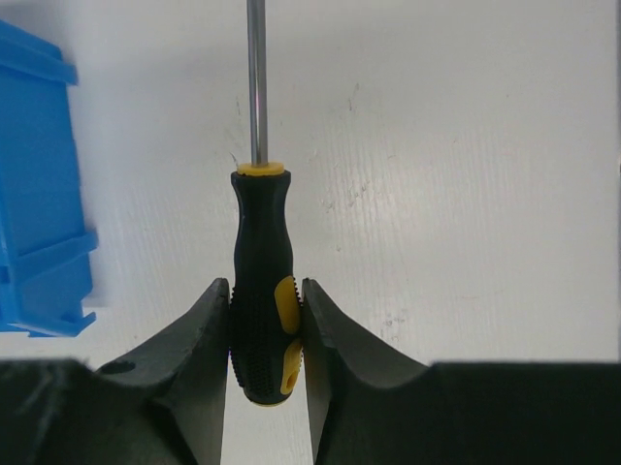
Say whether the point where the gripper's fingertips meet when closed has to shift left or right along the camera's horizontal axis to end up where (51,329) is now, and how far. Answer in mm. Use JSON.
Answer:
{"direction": "left", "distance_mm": 166}

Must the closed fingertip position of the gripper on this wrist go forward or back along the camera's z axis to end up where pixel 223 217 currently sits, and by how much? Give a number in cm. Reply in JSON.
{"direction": "forward", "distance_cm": 19.6}

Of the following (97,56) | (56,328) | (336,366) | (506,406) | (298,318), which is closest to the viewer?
(506,406)

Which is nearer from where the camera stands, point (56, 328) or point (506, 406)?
point (506, 406)

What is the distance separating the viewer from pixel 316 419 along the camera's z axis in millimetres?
102

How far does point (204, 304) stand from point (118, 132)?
27.6 cm

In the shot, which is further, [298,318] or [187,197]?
[187,197]

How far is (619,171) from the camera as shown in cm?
34.3

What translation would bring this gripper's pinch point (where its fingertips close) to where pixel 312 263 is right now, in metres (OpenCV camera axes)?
(0.017, 0.007, 0.205)

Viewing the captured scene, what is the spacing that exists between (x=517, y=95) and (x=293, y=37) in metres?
0.175

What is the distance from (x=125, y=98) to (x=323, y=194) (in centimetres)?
17.8

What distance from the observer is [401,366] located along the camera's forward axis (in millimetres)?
75

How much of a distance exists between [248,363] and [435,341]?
0.270 meters

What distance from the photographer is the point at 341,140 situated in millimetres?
335

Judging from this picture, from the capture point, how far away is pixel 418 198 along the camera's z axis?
13.56 inches

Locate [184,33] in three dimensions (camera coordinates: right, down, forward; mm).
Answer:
(-98, -155, 318)

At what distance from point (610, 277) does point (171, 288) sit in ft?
1.192

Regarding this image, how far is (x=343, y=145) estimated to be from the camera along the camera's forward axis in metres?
0.335

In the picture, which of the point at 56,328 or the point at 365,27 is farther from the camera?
the point at 365,27

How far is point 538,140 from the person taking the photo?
337 millimetres

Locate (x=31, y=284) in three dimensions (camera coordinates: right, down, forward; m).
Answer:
(-0.185, 0.035, 0.260)

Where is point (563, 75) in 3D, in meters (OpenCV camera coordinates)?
(0.187, -0.117, 0.329)

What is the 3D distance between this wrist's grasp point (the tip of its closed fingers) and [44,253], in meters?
0.208

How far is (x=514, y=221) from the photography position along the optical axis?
0.349m

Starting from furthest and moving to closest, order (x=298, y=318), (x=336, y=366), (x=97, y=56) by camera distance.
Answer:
(x=97, y=56) > (x=298, y=318) > (x=336, y=366)

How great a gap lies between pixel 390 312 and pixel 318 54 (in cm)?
21.7

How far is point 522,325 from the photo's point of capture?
0.367m
